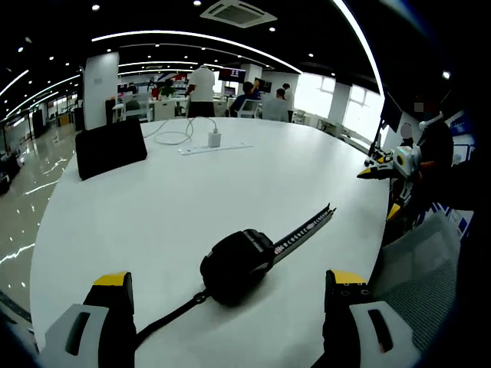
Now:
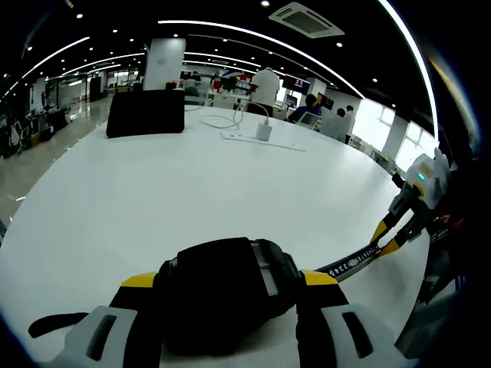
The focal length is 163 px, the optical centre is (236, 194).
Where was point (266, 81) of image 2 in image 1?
[203, 80]
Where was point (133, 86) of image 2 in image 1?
[74, 111]
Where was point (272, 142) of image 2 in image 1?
[224, 147]
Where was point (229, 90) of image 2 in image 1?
[168, 94]
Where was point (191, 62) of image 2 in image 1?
[125, 73]
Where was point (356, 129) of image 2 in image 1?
[297, 103]
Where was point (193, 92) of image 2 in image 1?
[134, 106]
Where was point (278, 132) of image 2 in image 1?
[226, 134]
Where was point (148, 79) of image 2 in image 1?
[87, 101]
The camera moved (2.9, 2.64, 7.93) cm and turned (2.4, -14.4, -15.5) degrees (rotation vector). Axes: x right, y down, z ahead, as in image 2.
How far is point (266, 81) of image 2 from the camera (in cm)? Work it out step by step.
In image 1: (203, 80)
Lens distortion: too large to triangulate
Depth ≈ 234.0 cm
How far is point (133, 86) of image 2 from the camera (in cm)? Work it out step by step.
In image 1: (74, 111)
Lens distortion: too large to triangulate
Depth ≈ 374.0 cm
